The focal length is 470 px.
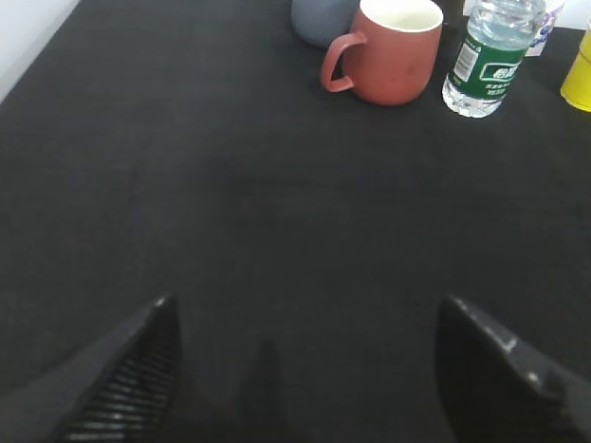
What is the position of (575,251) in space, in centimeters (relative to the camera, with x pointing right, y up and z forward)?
(21.6, -2.3, 36.5)

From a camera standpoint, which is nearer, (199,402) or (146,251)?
(199,402)

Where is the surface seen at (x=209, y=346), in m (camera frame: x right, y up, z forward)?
(-0.053, -0.077, 0.293)

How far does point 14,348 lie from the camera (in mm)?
283

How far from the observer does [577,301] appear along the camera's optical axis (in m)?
0.337

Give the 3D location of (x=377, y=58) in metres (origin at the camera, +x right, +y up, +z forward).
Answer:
(0.074, 0.147, 0.417)

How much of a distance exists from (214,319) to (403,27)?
341mm

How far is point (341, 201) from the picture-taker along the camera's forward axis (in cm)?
37.6

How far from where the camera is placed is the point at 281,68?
488 mm

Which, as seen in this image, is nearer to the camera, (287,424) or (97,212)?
(287,424)

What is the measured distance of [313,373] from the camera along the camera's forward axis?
289 mm

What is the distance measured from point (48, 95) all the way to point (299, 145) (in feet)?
0.772

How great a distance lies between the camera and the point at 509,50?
0.404 metres

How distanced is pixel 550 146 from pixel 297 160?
0.245m

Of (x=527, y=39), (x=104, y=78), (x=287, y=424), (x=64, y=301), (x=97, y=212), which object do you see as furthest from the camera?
(x=104, y=78)

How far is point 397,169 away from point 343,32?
191 mm

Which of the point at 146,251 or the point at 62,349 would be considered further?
the point at 146,251

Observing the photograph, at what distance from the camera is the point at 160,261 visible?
32.9 centimetres

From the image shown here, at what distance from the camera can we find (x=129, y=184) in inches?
14.55

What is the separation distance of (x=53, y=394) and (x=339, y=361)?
0.797ft

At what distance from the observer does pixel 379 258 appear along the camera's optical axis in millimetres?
345

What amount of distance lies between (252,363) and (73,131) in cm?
25.9

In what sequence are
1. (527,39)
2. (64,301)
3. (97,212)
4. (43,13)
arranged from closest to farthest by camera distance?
(64,301), (97,212), (527,39), (43,13)
